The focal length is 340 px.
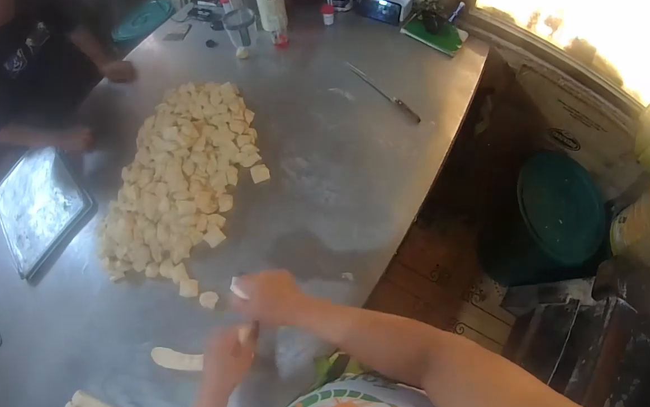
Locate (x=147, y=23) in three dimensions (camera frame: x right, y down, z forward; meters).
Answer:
(-1.071, -1.106, 1.696)

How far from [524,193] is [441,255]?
0.443m

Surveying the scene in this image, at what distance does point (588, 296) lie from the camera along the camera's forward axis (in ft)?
2.749

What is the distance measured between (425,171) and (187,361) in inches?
27.51

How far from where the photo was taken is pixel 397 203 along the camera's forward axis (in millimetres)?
786

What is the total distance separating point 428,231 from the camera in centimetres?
141.4

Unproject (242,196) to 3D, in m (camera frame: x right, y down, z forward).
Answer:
(-0.196, -0.016, 0.803)

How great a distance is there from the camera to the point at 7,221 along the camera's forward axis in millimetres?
768

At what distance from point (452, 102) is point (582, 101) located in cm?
56.0

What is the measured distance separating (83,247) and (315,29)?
998 mm

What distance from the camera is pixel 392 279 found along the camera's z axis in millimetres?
1502

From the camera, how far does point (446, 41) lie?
100.0 cm

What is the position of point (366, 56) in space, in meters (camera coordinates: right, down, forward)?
(0.138, -0.455, 1.001)

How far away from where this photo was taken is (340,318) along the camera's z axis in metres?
0.468

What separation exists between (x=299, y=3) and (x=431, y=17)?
47.0cm

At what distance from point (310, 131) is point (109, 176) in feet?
1.966

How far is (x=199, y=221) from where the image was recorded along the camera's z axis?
753mm

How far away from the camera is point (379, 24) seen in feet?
3.507
